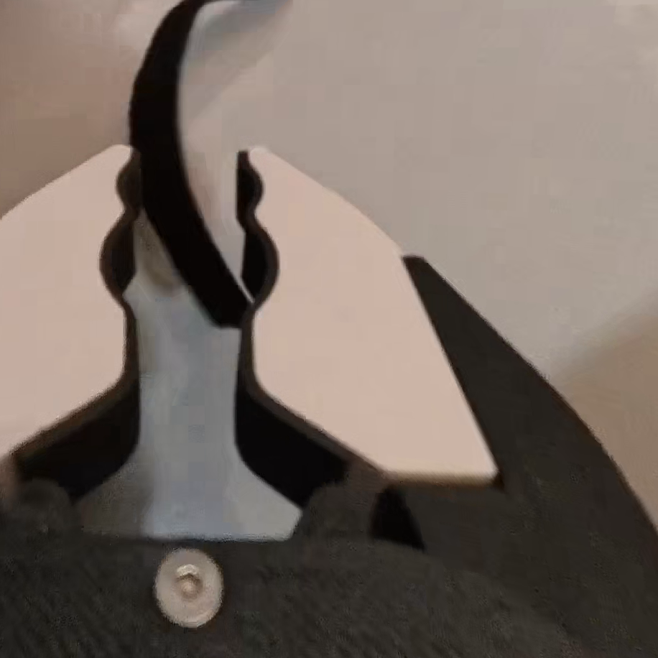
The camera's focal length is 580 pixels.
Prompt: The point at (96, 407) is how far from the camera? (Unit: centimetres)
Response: roughly 7.0 centimetres

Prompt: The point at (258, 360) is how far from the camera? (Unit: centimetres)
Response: roughly 8.0 centimetres

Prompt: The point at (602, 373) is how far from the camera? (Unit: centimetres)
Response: roughly 22.8 centimetres

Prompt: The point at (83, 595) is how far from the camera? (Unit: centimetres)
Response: roughly 5.3 centimetres

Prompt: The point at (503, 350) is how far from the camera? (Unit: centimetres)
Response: roughly 9.0 centimetres

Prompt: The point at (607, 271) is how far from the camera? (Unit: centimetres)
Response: roughly 23.2 centimetres

